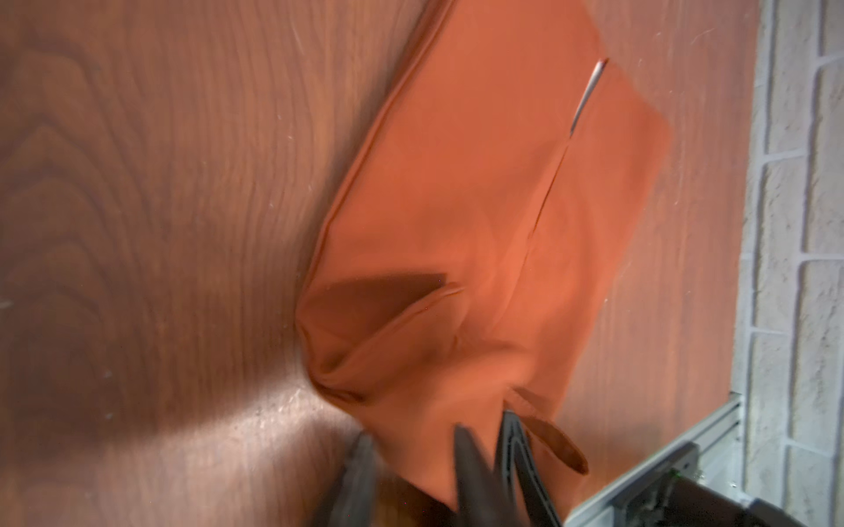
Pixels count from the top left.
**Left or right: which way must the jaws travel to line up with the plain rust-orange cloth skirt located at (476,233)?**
right

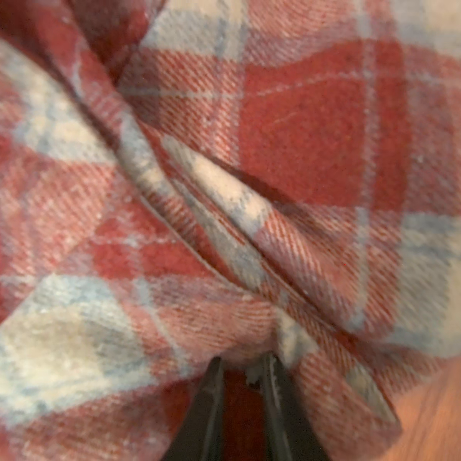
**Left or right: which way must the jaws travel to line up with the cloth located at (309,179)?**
right

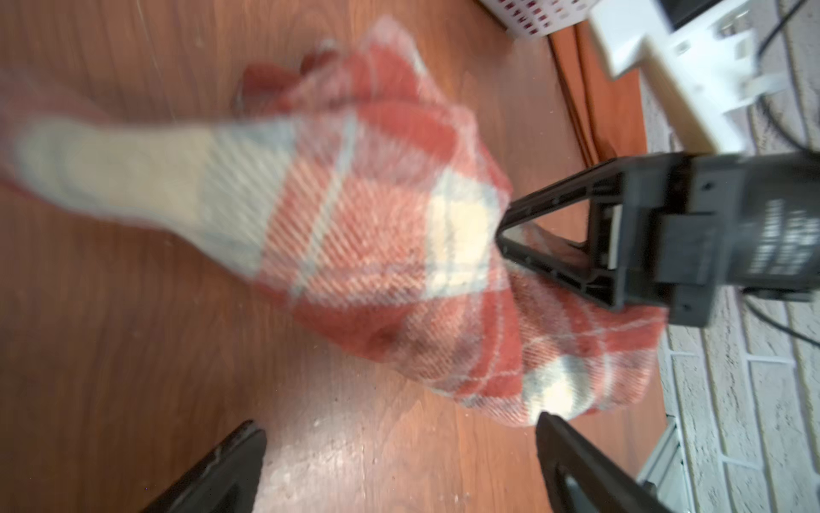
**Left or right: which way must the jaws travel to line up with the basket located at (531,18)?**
right

